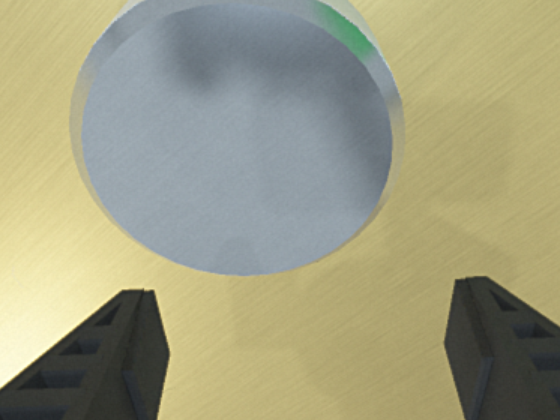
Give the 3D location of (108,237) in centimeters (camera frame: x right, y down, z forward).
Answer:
(-5.9, 1.0, 20.2)

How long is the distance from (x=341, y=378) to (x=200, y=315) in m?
0.069

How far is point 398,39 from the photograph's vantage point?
16.3 cm

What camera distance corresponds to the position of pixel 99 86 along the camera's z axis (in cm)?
13.3

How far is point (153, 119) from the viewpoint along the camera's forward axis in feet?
0.452

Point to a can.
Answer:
(237, 117)

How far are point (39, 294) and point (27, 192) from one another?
46mm

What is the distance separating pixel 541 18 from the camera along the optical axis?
0.522 ft

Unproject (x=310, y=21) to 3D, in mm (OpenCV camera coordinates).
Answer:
(7, -41, 125)

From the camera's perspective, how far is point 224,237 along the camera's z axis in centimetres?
15.8

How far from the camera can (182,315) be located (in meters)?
0.224

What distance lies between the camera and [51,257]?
20.6cm

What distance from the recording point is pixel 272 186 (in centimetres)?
14.9
